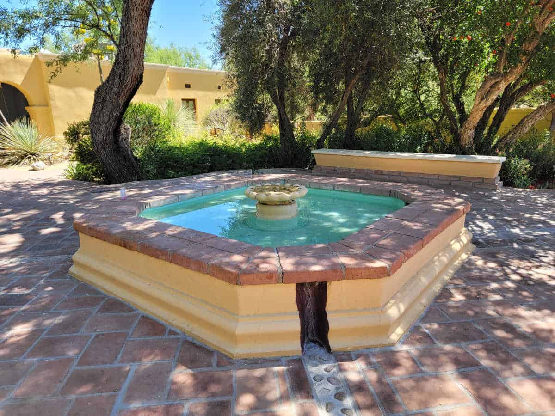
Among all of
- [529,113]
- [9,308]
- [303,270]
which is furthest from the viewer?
[529,113]

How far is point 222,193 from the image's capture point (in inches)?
214

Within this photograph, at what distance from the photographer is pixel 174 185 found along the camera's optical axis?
5.71 metres

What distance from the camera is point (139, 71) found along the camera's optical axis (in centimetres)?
663

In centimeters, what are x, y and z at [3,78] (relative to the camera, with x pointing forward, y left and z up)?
(1228, 942, 444)

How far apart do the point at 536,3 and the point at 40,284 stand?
8.62m

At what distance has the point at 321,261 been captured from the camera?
96.4 inches

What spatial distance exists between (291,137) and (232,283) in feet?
22.9

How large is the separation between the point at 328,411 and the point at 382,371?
1.55 feet

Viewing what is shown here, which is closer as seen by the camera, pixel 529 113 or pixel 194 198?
pixel 194 198

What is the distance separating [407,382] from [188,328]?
147 cm

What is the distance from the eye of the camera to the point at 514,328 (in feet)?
8.32

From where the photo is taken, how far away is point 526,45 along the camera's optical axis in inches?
270

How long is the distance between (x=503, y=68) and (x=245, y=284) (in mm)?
8009

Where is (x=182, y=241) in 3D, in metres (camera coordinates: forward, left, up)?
(2.81, 0.75, -0.27)

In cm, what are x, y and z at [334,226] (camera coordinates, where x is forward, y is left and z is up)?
(414, -66, -21)

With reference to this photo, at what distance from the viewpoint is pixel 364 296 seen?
245 centimetres

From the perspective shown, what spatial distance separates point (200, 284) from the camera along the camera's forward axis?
99.6 inches

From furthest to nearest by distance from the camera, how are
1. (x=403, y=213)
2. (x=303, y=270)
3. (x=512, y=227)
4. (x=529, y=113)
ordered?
(x=529, y=113) → (x=512, y=227) → (x=403, y=213) → (x=303, y=270)

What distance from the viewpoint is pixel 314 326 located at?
247 cm

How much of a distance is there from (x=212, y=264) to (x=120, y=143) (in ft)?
19.3

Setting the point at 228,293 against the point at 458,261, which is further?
the point at 458,261
